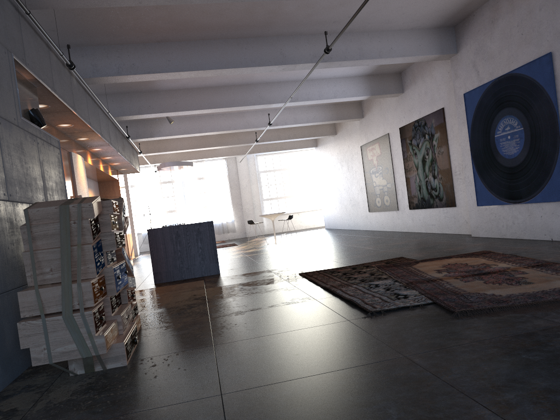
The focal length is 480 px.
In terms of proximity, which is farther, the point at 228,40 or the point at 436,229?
the point at 436,229

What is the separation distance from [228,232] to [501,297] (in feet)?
62.0

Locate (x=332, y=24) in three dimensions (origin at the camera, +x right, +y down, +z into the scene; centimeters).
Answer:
(54, -330, 815)

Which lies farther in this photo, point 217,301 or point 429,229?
point 429,229

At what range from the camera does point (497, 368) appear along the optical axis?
8.31ft

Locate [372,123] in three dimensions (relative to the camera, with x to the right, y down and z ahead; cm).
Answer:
(209, -285, 1418)

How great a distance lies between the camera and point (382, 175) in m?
13.9

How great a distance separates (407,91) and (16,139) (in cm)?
937

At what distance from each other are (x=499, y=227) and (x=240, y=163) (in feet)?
50.5

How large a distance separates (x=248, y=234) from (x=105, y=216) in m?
18.5

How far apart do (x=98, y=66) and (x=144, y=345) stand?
544 cm

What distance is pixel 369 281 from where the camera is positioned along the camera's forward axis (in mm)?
5598

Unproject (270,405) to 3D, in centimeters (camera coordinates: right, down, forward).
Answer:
(-15, 93, 244)

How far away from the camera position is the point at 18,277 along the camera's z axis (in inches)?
153

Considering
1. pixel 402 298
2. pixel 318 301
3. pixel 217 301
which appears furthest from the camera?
pixel 217 301

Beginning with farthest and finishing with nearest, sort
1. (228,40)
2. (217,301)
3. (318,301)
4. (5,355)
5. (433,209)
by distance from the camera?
(433,209) > (228,40) > (217,301) > (318,301) > (5,355)

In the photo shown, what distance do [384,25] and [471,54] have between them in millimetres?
1658

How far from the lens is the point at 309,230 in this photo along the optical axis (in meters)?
20.9

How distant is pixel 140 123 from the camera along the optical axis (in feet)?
44.0

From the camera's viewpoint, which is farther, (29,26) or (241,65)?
(241,65)

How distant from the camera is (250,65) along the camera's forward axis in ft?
27.0

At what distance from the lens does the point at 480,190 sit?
8.91 meters

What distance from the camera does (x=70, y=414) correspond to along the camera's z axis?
2680 millimetres
